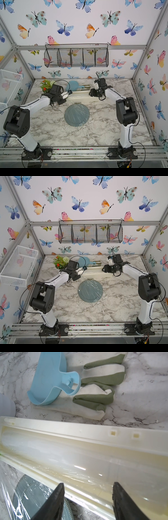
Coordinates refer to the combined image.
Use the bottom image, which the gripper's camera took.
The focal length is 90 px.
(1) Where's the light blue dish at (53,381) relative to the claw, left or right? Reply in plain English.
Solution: Relative to the gripper, the light blue dish at (53,381) is on the left.
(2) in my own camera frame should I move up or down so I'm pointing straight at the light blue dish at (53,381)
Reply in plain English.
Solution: Going by the hand-eye camera, the hand must shift toward the light blue dish at (53,381) up.
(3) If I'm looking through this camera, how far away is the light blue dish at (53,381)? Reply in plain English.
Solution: Along the camera's viewing axis, the light blue dish at (53,381) is 237 mm out.
